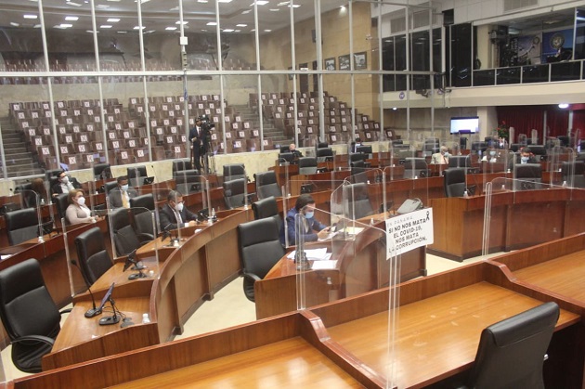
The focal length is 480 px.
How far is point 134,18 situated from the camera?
10602 mm

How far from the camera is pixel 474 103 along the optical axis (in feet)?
47.2

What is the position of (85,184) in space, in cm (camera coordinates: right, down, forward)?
(-370, -18, 868)

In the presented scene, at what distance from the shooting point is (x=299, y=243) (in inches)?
131

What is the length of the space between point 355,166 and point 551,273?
6.23 metres

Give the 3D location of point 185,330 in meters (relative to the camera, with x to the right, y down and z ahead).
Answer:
(-0.95, 1.21, 4.28)

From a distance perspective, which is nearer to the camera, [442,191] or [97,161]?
[442,191]

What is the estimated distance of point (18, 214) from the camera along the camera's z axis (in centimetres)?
529

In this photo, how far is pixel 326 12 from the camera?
42.7ft

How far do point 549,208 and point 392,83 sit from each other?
9667 millimetres

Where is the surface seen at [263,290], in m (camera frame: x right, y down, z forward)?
(-0.21, 0.69, 3.52)

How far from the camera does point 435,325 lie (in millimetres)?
2525

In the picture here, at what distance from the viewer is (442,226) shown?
19.6ft

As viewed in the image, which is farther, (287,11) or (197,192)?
(287,11)

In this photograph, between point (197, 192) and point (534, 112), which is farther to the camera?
point (534, 112)

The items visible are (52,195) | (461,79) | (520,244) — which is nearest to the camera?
(520,244)

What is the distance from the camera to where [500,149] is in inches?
374

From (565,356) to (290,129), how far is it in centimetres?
1028

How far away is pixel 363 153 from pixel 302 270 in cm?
798

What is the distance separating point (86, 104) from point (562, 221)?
350 inches

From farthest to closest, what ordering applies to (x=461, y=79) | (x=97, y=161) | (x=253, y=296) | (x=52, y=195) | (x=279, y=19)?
(x=461, y=79) → (x=279, y=19) → (x=97, y=161) → (x=52, y=195) → (x=253, y=296)

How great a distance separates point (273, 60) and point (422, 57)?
5.44m

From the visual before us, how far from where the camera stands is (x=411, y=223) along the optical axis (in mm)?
2260
